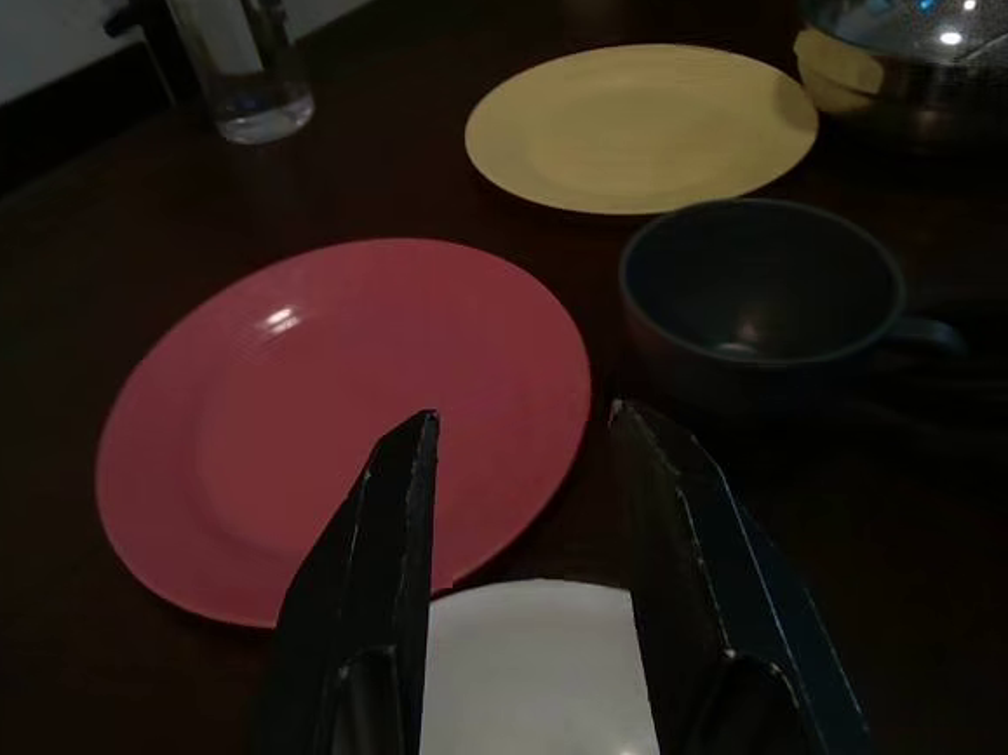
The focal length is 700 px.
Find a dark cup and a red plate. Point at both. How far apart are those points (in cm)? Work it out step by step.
Dark cup: pixel (725, 324), depth ≈ 28.9 cm
Red plate: pixel (241, 432), depth ≈ 29.5 cm
Offset across the image ≈ 20.7 cm
Depth offset = 29.5 − 28.9 = 0.6 cm
Straight-line distance = √(offset across the image² + depth offset²) = √(20.7² + 0.6²) = 20.7 cm
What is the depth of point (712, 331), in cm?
28.9
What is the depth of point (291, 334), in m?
0.335
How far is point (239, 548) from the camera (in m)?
0.249
